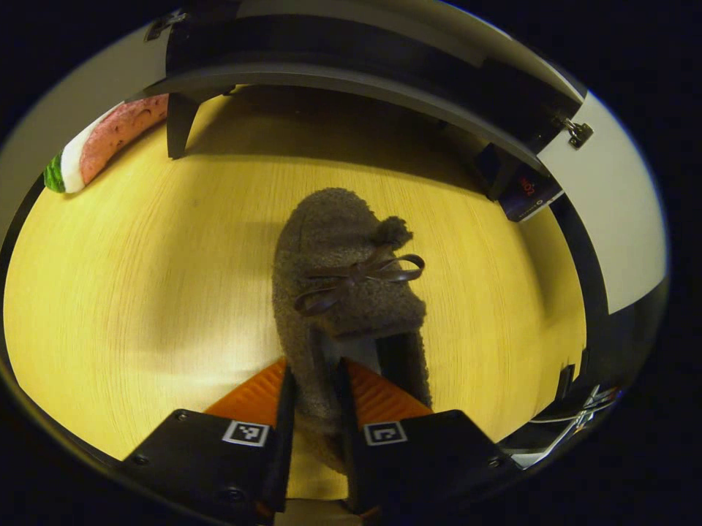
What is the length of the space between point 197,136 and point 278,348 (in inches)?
12.36

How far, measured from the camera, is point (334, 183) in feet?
0.785

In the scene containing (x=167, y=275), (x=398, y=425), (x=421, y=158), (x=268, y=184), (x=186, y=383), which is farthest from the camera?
(x=421, y=158)

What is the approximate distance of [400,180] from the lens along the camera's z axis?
0.905 feet

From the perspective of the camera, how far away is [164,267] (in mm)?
149

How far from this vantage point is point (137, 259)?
0.463 ft

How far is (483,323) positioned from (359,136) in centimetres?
32.3

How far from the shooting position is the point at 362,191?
0.245 m

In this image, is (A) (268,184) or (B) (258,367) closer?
(B) (258,367)

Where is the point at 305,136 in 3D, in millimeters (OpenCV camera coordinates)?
(-55, -194, 269)

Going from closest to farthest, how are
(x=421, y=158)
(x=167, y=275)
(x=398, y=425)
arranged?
(x=398, y=425), (x=167, y=275), (x=421, y=158)

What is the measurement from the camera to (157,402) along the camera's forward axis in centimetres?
9.9

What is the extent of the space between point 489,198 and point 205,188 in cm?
41.1

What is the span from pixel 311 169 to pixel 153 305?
0.726ft

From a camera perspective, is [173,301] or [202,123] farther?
[202,123]

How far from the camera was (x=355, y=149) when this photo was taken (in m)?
0.283

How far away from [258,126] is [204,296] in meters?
0.273

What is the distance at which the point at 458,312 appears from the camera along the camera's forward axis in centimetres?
21.1

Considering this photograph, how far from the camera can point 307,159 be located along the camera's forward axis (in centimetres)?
24.7

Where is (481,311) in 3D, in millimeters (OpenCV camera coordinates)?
(144, 58, 222)

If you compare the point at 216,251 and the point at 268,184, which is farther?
the point at 268,184

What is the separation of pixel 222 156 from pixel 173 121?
0.272ft

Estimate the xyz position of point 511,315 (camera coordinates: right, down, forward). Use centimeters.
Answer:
(20.3, 7.1, 23.6)
